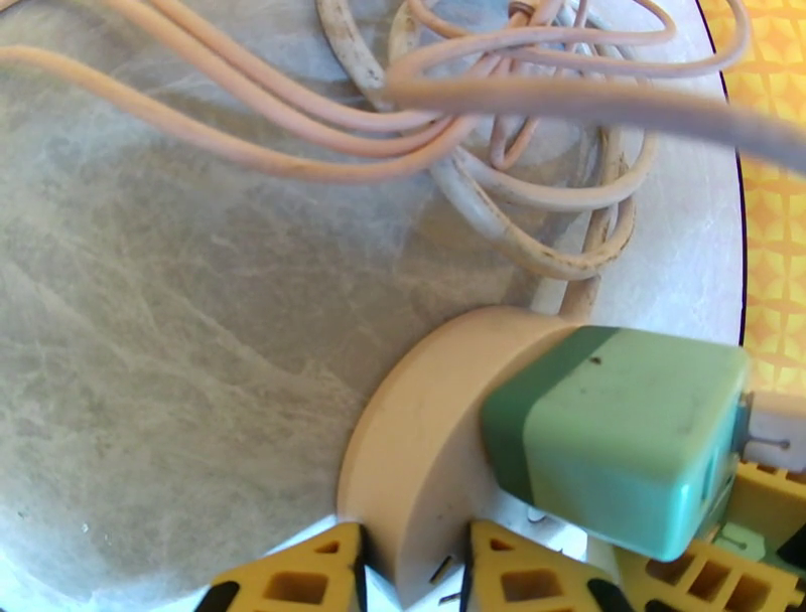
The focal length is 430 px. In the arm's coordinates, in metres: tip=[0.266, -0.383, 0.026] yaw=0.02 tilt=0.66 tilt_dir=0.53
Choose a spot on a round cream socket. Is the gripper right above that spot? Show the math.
Round cream socket: pixel (422, 443)
Going straight down, the gripper lands at: (416, 530)
Error right in the picture ≈ 0.000 m
Error up in the picture ≈ 0.025 m
Picture right, in the arm's axes = (cos(yaw), sin(yaw)) = (cos(0.02), sin(0.02)) = (1.000, 0.020)
Picture up, in the arm's axes = (-sin(yaw), cos(yaw)) = (-0.020, 1.000)
Move = error right × picture right + error up × picture up = 0.000 × (1.000, 0.020) + 0.025 × (-0.020, 1.000) = (-0.001, 0.025) m
Target = tip + move = (0.266, -0.383) + (-0.001, 0.025) = (0.265, -0.358) m
Length of the move = √((-0.001)² + 0.025²) = 0.025 m
Lined up (within 0.02 m)? 0.025 ≥ 0.02, so no
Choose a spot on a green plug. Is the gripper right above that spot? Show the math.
Green plug: pixel (615, 443)
Going straight down, the gripper lands at: (416, 530)
Error right in the picture ≈ 0.012 m
Error up in the picture ≈ 0.035 m
Picture right, in the arm's axes = (cos(yaw), sin(yaw)) = (cos(0.02), sin(0.02)) = (1.000, 0.020)
Picture up, in the arm's axes = (-sin(yaw), cos(yaw)) = (-0.020, 1.000)
Move = error right × picture right + error up × picture up = 0.012 × (1.000, 0.020) + 0.035 × (-0.020, 1.000) = (0.011, 0.035) m
Target = tip + move = (0.266, -0.383) + (0.011, 0.035) = (0.277, -0.348) m
Length of the move = √(0.011² + 0.035²) = 0.037 m
Lined up (within 0.02 m)? 0.037 ≥ 0.02, so no
